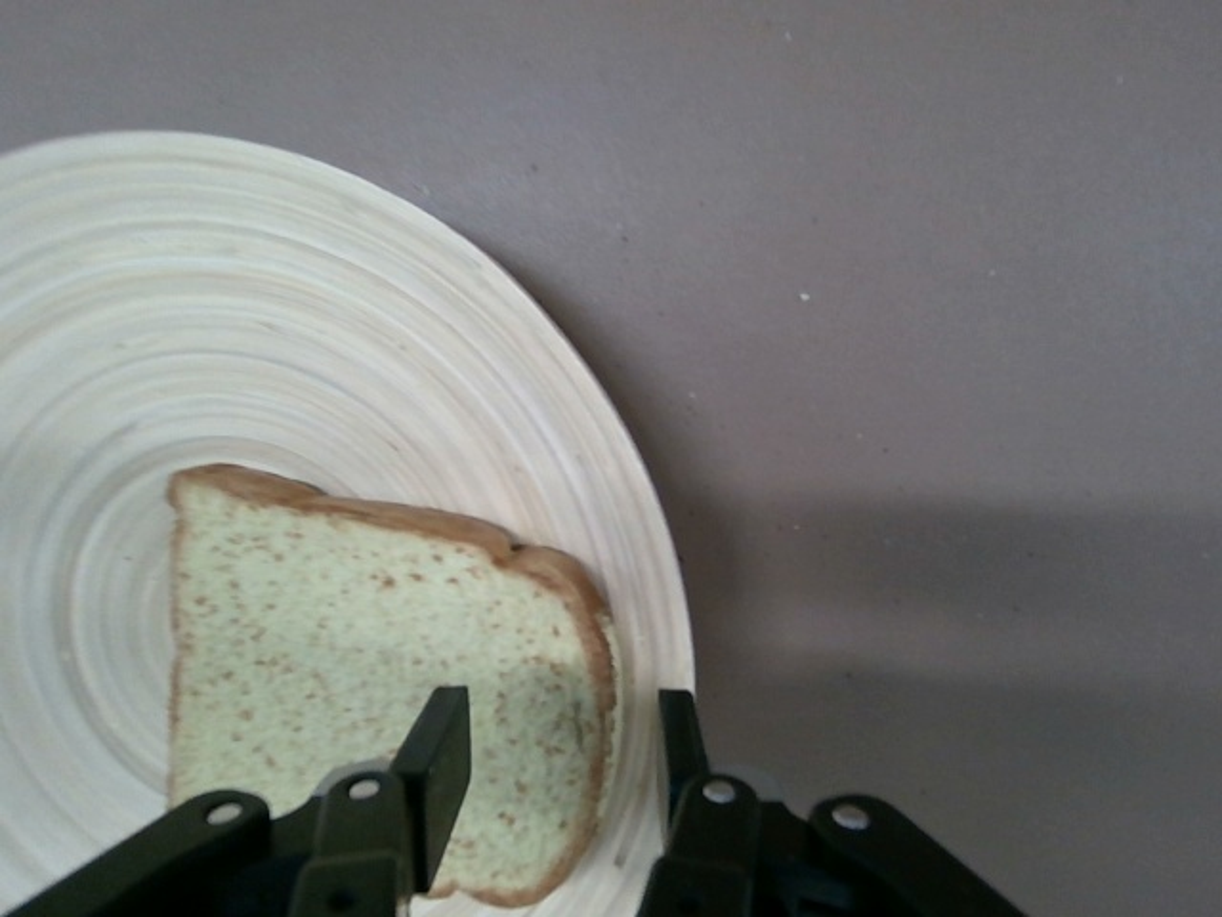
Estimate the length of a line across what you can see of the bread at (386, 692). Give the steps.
Actual size ≈ 13.4 cm
Endpoints: (176, 648), (611, 741)
Size in pixels = sqrt((611 - 176)^2 + (741 - 648)^2) = 445 px
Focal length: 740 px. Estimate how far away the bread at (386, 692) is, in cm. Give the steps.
Depth = focal length * actual size / size in pixels = 740 * 13.4 / 445 = 22.3 cm
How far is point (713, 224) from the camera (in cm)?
22.2
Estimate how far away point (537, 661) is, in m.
0.201
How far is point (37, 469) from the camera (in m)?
0.235
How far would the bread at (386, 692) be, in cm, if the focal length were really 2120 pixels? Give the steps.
Depth = focal length * actual size / size in pixels = 2120 * 13.4 / 445 = 63.8 cm
